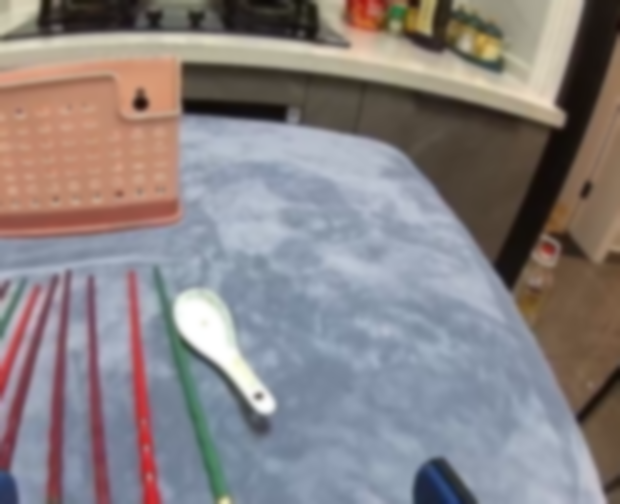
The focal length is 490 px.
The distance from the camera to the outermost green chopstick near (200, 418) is 27 centimeters.
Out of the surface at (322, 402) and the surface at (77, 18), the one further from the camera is the surface at (77, 18).
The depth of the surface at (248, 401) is 28 centimeters.
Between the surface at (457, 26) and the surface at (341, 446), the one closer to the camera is the surface at (341, 446).
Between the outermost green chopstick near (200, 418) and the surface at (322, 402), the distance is 8 centimeters.
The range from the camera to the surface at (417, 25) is 125 centimeters.
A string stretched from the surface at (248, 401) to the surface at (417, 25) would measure 126 centimeters.
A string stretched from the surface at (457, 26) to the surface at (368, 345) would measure 129 centimeters.
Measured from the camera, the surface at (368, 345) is 35 centimeters away.
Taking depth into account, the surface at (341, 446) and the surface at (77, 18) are 112 centimeters apart.
